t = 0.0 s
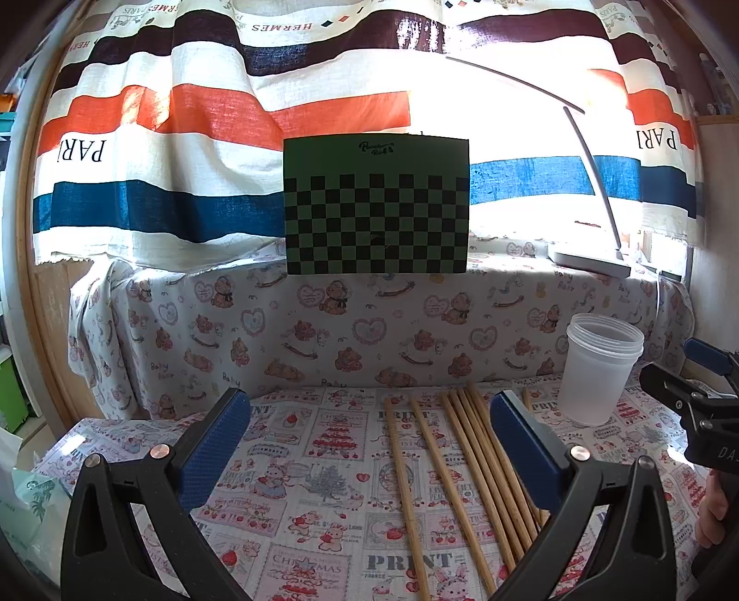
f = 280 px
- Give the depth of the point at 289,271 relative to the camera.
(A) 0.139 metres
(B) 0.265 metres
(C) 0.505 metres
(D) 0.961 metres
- B
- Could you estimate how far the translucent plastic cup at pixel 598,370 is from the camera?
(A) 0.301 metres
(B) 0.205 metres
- B
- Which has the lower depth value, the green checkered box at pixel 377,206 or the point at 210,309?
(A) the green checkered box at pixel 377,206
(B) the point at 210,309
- A
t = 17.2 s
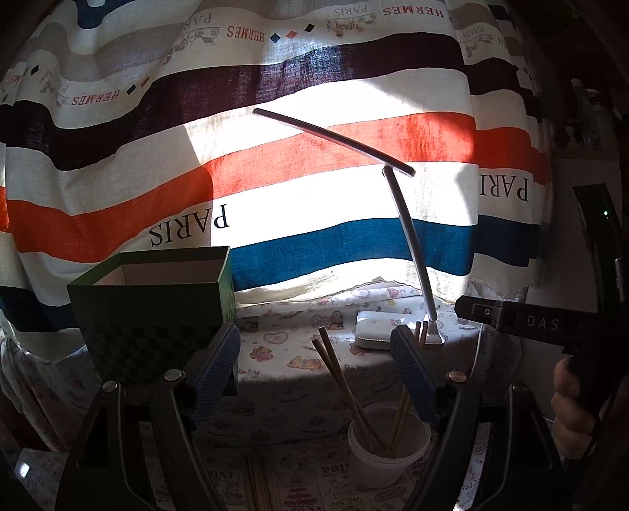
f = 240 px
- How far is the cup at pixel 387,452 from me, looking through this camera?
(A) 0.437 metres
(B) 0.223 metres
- B
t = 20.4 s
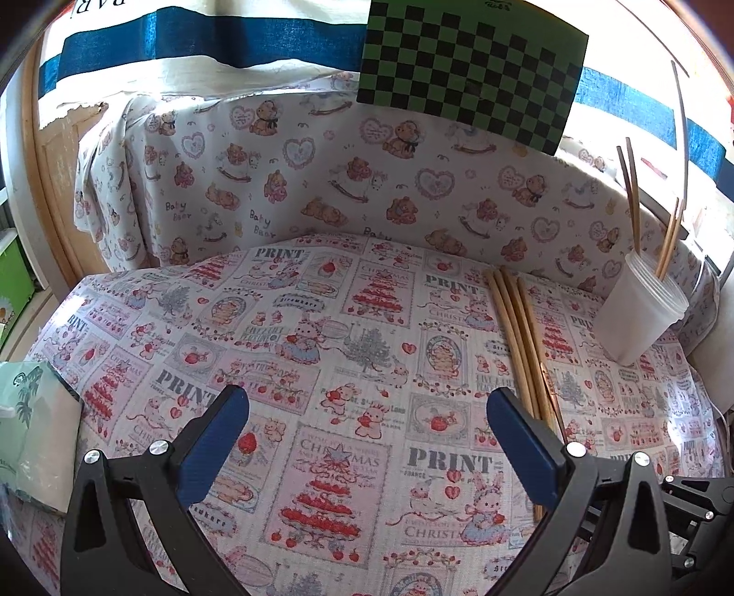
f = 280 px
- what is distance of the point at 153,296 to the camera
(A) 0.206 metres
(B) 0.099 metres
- A
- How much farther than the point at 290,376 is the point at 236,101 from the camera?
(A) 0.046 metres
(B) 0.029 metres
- B
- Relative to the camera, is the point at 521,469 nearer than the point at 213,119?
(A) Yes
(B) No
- A
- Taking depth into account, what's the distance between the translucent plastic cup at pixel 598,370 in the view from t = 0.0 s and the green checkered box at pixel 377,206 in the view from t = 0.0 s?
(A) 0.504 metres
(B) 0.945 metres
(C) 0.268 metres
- C
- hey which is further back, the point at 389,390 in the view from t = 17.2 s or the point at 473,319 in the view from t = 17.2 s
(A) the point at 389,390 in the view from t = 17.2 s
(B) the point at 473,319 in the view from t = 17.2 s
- A
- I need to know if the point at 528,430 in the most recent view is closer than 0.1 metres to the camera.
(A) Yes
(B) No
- A
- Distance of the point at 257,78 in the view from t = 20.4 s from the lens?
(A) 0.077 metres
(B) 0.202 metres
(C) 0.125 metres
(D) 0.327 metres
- B
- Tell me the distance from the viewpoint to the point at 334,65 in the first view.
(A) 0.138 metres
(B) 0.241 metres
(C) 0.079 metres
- B
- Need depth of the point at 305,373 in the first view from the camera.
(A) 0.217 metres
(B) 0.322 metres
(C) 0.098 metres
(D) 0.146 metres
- B
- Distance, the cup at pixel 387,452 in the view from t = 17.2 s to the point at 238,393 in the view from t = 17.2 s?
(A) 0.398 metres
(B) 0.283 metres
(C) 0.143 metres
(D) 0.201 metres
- D
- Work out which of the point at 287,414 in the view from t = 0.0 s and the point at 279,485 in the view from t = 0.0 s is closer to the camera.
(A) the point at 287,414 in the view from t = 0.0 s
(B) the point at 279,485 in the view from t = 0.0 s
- B
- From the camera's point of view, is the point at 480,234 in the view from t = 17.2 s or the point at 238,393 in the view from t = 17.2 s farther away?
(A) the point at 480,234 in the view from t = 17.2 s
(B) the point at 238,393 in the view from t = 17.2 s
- A
